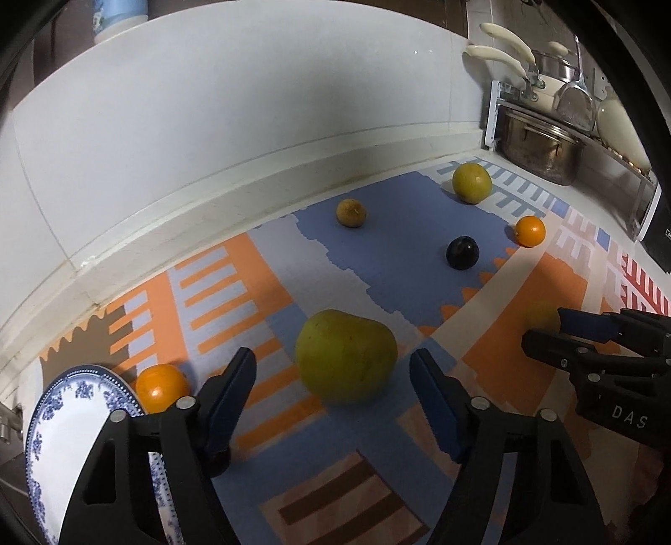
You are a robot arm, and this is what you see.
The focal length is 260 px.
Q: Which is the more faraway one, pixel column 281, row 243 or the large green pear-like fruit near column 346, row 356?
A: pixel column 281, row 243
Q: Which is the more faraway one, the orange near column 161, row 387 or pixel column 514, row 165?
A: pixel column 514, row 165
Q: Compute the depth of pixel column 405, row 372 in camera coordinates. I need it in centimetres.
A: 13.8 centimetres
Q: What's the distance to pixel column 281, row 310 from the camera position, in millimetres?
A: 177 millimetres
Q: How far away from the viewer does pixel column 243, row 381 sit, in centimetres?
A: 9.3 centimetres
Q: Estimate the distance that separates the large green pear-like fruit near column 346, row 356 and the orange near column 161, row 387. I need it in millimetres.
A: 108 millimetres
